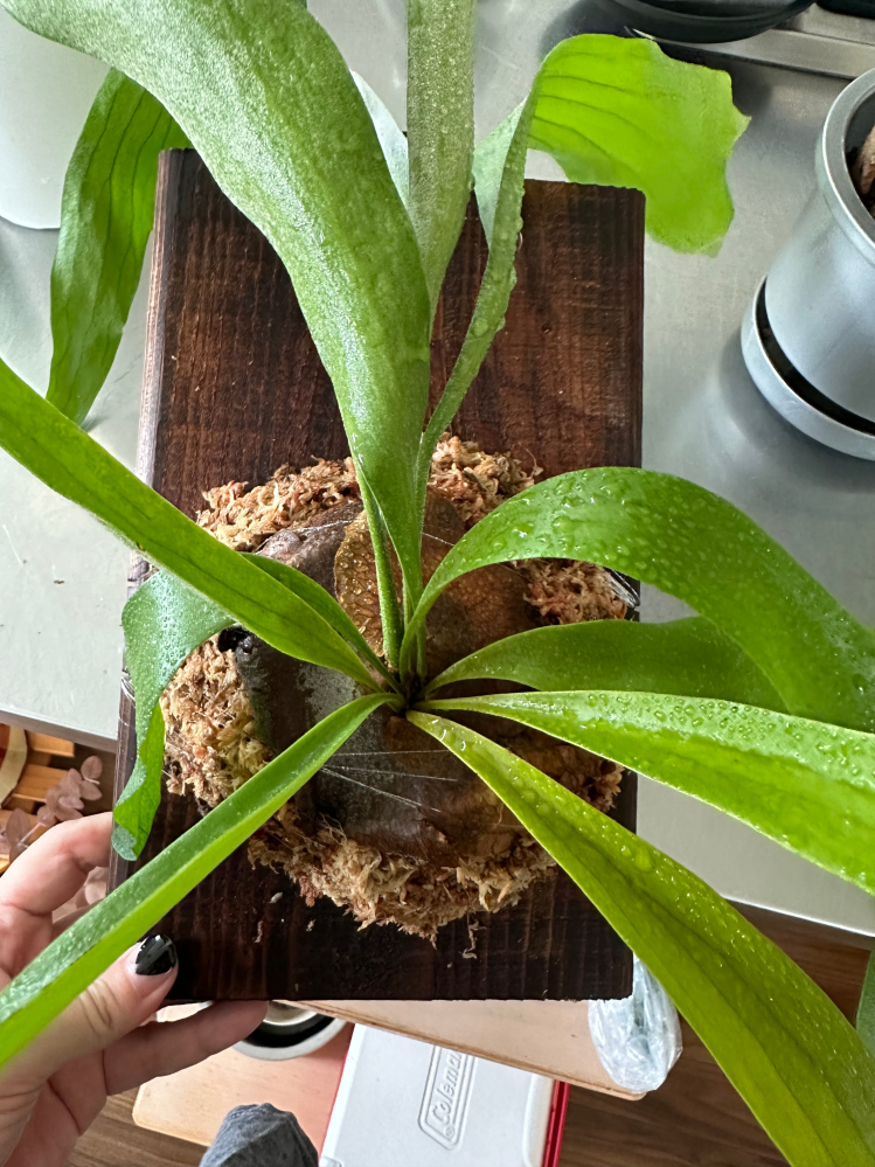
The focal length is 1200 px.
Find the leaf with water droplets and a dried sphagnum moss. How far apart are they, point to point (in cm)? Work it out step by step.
Leaf with water droplets: at (623, 659), depth ≈ 29.7 cm
Dried sphagnum moss: at (231, 722), depth ≈ 33.6 cm
Difference across the image ≈ 10.6 cm
Depth difference = 33.6 − 29.7 = 3.9 cm
Straight-line distance = √(difference across the image² + depth difference²) = √(10.6² + 3.9²) = 11.3 cm
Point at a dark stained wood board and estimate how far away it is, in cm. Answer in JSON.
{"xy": [287, 414], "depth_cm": 37.9}
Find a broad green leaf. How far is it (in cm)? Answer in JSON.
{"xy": [487, 289], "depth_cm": 28.1}
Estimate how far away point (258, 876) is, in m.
0.353
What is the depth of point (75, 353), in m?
0.340
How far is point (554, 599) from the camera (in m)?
0.349
